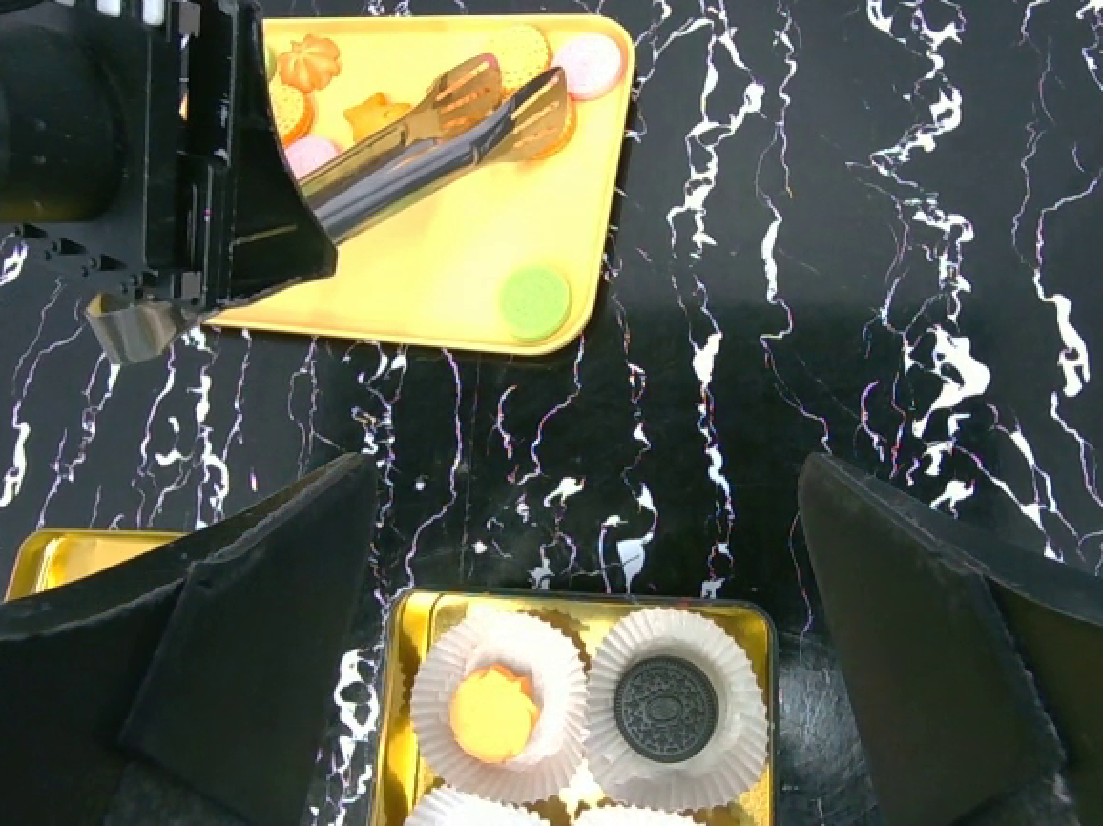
Q1. Give your best guess for how wide the orange cookie near [493, 714] is.
A1. 4.0 cm.

Q2. Distance of the gold tin from the lens?
A2. 32.9 cm.

Q3. Find the real distance, not the image one, between the orange cookie near [493, 714] and the black cookie near [663, 708].
A3. 7.9 cm.

